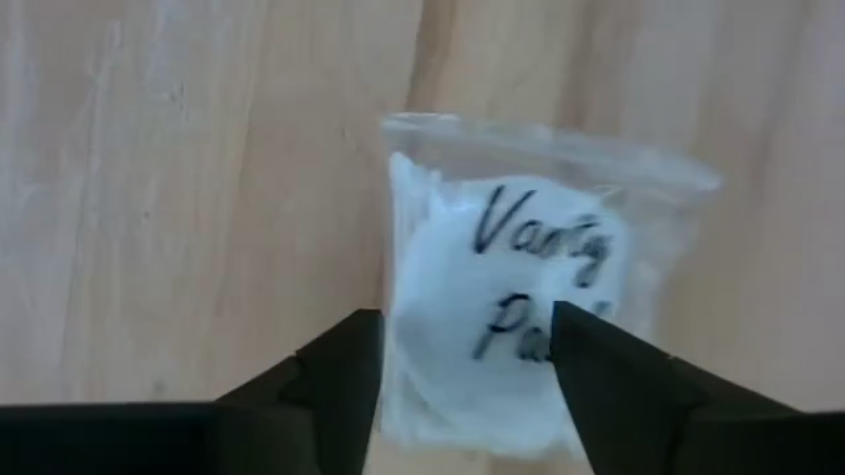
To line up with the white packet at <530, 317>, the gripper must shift right.
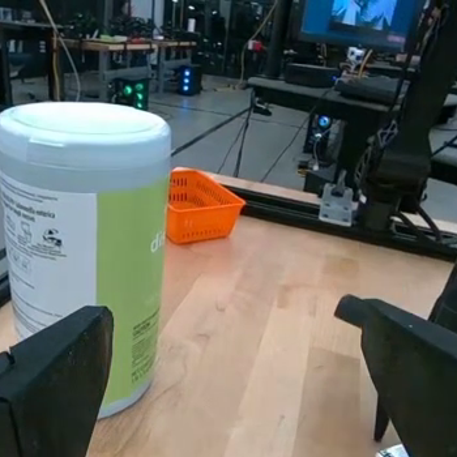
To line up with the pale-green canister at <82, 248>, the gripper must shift left.
